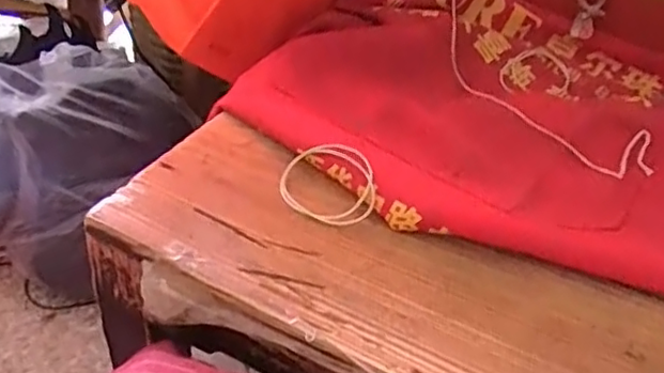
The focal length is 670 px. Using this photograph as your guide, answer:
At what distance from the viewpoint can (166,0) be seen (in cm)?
55.5

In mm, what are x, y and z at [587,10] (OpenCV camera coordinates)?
(214, -148, 563)

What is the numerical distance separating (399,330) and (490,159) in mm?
163

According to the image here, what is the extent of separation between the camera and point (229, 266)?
393 millimetres

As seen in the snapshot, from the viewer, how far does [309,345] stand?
0.365 meters

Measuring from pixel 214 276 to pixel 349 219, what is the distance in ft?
0.303

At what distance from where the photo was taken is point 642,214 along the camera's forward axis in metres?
0.446

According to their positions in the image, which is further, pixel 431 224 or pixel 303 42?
pixel 303 42

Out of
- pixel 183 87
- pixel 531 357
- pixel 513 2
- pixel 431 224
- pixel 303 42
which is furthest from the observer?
pixel 183 87

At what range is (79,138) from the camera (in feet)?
2.640

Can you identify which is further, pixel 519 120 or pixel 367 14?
pixel 367 14

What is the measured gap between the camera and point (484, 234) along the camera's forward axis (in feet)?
1.375

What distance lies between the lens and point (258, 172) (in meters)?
0.452

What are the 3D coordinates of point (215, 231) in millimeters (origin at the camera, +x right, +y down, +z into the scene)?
(-71, 28, 411)

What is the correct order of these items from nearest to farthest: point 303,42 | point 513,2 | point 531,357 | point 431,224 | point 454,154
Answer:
point 531,357 < point 431,224 < point 454,154 < point 303,42 < point 513,2

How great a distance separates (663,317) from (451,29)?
28.6cm

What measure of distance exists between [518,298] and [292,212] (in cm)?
14.8

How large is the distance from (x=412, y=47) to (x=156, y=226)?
0.864ft

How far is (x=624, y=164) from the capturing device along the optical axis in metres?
0.476

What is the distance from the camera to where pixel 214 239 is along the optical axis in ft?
1.333

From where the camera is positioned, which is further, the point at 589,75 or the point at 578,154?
the point at 589,75

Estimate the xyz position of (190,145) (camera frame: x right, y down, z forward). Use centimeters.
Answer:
(-9.8, -2.8, 46.5)

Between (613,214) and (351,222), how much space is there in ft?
0.572
